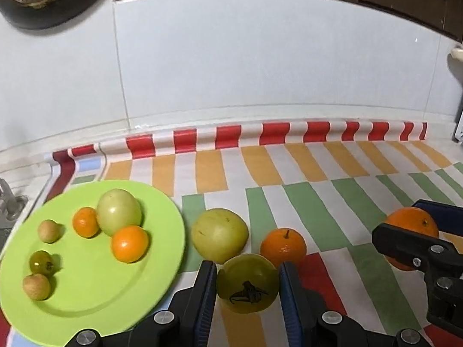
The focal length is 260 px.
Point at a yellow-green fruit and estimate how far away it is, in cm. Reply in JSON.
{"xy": [246, 280], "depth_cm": 11.1}
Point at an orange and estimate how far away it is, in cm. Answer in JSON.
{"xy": [282, 245], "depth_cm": 21.7}
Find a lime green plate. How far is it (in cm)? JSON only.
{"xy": [103, 294], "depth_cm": 19.9}
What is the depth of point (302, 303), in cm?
8.9
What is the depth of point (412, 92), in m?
0.429
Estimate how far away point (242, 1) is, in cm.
29.0
